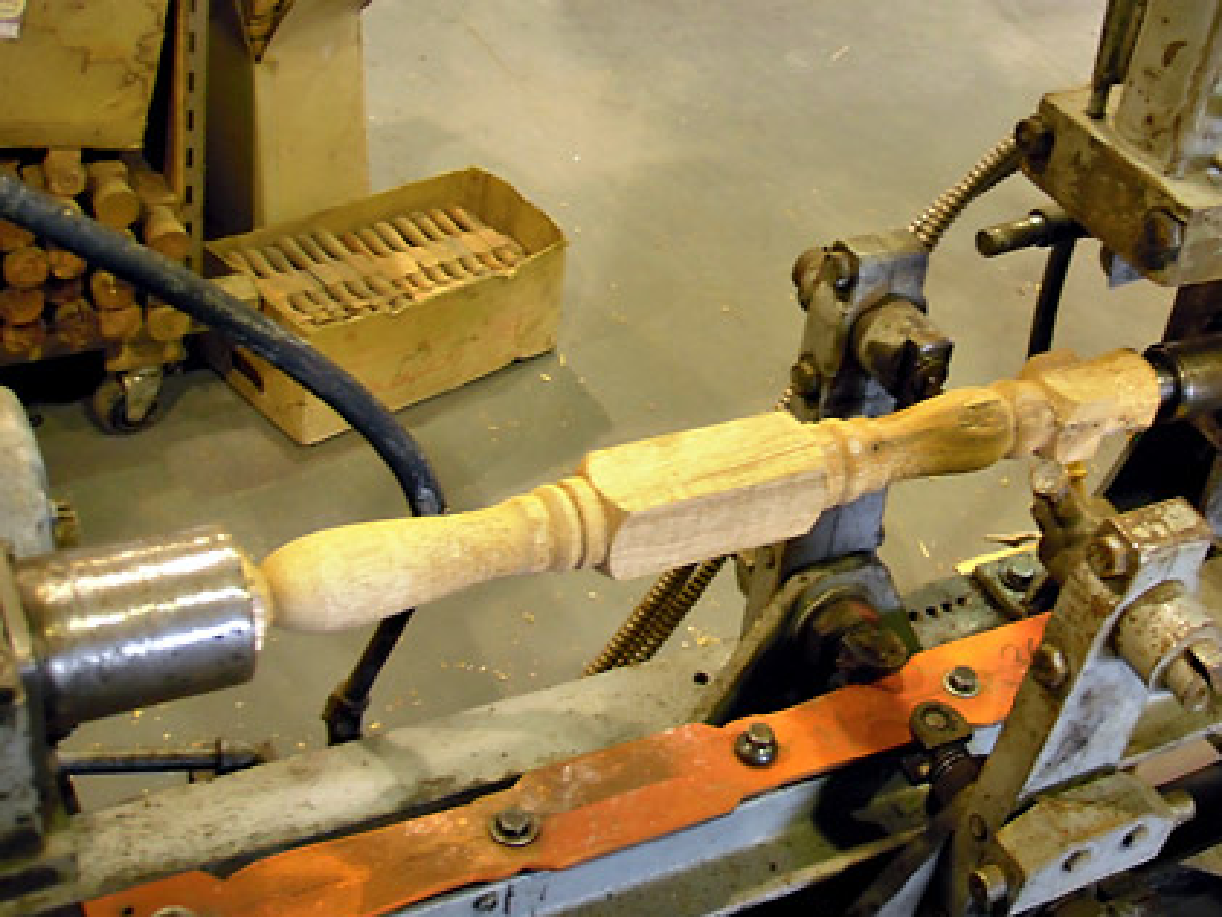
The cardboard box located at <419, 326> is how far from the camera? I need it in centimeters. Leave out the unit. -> 288
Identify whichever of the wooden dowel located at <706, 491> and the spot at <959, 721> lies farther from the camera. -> spot at <959, 721>
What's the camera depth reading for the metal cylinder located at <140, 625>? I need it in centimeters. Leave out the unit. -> 143
